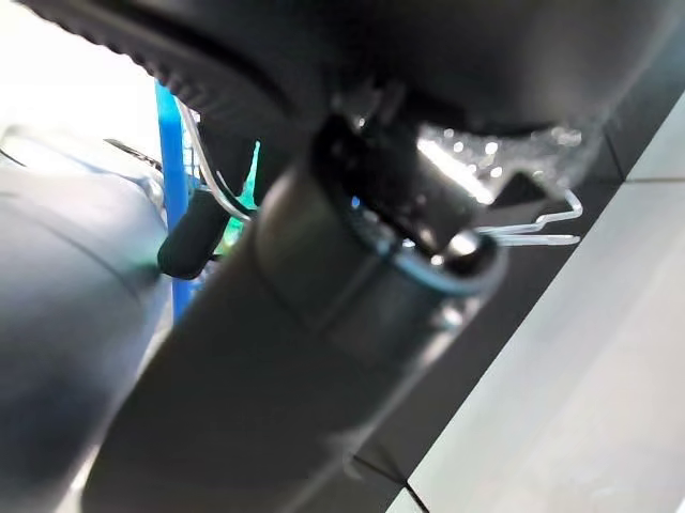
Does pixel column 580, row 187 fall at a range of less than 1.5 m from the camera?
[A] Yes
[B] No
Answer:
A
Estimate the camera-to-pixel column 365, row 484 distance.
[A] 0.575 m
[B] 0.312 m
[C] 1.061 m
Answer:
A
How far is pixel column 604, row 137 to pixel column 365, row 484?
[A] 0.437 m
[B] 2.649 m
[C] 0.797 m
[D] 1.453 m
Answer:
C
